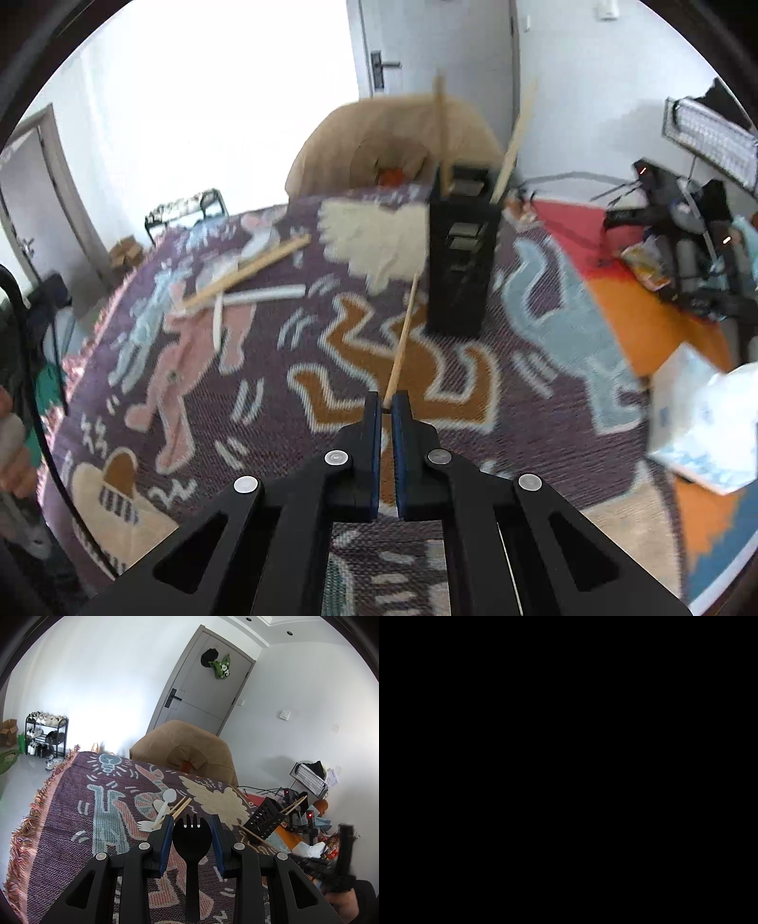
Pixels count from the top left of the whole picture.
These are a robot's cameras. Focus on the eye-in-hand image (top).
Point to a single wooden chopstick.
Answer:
(400,353)

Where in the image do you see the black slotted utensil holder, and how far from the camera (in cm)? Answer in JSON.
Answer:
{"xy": [461, 266], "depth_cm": 18.7}

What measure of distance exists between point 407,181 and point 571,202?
1.206 ft

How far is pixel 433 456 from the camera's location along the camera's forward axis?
0.076 meters

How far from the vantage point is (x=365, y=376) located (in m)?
0.224

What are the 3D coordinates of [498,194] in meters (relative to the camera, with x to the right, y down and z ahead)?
(0.066, -0.075, 0.146)

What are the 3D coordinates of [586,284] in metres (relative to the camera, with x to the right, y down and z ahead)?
(0.221, -0.047, 0.262)

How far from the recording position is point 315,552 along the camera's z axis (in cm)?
4.3

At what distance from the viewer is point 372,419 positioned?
98 millimetres

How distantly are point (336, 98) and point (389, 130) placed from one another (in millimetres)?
1045

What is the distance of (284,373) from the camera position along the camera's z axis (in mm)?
232

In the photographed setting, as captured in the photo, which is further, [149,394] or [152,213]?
[152,213]

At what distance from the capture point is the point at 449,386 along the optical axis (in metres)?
0.211

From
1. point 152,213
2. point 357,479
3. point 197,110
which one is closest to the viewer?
point 357,479

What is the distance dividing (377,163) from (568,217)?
0.444 meters

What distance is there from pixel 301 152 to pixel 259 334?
0.588 metres

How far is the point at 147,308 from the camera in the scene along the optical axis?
32.4 cm

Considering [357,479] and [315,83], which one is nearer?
[357,479]

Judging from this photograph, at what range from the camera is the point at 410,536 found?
140 millimetres

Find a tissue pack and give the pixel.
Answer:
(696, 417)
